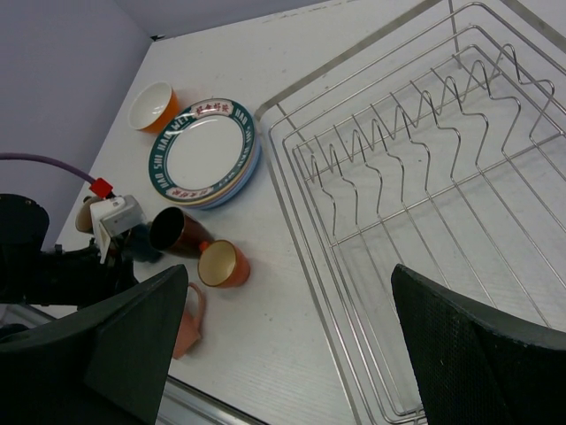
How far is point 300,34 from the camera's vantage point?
64.7cm

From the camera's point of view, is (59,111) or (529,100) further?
(59,111)

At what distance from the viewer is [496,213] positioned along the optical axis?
0.378 meters

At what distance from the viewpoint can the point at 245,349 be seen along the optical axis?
1.494 ft

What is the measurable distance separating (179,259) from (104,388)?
506 mm

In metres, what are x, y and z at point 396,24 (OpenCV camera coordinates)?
(0.128, -0.232, 0.413)

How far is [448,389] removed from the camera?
9.3 cm

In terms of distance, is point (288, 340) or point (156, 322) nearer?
point (156, 322)

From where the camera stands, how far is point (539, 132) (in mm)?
387

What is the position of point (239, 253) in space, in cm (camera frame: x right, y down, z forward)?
(-6.8, 4.7, 46.3)

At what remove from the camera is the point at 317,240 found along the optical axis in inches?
18.41

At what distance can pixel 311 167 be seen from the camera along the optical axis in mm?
515

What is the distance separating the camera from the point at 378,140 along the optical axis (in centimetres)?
47.6

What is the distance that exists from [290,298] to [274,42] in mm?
496

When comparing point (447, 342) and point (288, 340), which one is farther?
point (288, 340)

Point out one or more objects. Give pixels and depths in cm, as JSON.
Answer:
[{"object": "dark mug", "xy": [177, 232], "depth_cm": 51.5}]

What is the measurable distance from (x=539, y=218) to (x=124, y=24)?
989mm

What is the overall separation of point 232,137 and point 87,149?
46.6 centimetres
